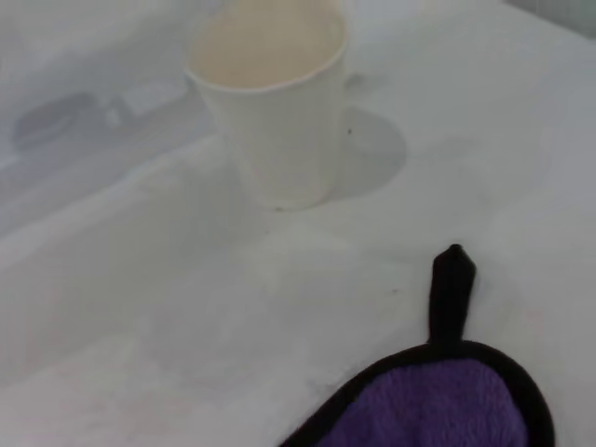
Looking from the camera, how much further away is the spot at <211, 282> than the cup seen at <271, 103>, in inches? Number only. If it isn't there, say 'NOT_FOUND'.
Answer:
1.9
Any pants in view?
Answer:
no
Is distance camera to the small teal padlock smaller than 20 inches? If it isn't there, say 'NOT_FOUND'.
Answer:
NOT_FOUND
